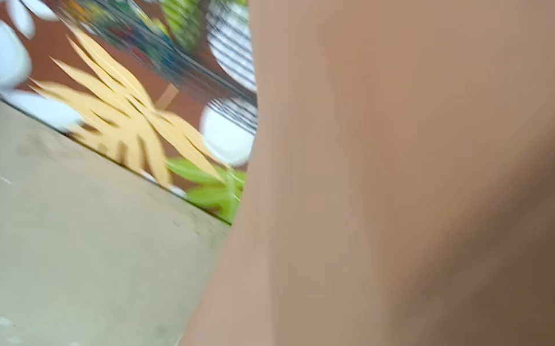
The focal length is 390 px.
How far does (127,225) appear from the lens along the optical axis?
52.3 cm

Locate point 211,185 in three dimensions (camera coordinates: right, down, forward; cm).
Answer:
(-9.4, 1.9, 57.9)

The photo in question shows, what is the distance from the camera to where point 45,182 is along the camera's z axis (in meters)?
0.51

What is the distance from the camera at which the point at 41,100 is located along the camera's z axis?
55.6cm

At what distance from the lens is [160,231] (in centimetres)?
53.9

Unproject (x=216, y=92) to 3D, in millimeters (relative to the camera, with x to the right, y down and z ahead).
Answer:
(-71, -91, 480)

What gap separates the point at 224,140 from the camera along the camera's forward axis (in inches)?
20.65

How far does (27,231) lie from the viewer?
1.523ft

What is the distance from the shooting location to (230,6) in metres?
0.41

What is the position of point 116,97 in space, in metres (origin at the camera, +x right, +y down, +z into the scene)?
(-0.207, -0.091, 0.523)

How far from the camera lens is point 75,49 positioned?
49.4cm

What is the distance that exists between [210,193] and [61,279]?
218 mm

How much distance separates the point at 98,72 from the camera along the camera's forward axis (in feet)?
1.66
